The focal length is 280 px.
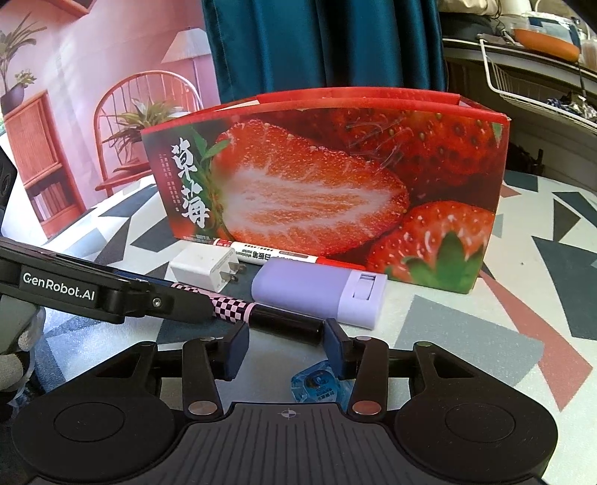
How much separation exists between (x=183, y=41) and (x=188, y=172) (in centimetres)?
88.9

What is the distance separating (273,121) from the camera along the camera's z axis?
0.542 ft

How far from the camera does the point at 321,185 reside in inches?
7.00

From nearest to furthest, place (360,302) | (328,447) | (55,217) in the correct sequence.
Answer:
(328,447), (360,302), (55,217)

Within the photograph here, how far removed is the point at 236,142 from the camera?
7.37 inches

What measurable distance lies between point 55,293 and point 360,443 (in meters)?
0.115

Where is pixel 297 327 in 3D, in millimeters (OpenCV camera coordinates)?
(7, 39, 161)

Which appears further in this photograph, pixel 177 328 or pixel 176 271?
pixel 176 271

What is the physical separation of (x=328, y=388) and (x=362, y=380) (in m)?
0.050

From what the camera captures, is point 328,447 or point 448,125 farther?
point 448,125

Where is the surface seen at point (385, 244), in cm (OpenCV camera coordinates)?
(6.8, -1.1, 18.2)

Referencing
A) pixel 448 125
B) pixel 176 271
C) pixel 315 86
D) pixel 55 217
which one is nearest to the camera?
pixel 448 125

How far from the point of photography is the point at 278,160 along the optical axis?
181 millimetres

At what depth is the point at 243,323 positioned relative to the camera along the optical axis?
12.2cm

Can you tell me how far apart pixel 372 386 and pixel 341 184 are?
0.441ft

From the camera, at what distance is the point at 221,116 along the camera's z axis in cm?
18.0

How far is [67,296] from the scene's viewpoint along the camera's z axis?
8.6 cm

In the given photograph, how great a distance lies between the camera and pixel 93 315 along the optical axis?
94mm

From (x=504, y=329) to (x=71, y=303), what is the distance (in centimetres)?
24.2

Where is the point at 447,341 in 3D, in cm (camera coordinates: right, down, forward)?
(10.0, 5.0, 14.7)

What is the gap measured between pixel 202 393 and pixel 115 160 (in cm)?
101.9

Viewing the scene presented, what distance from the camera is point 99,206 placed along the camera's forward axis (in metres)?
0.471

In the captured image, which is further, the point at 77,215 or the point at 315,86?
the point at 77,215
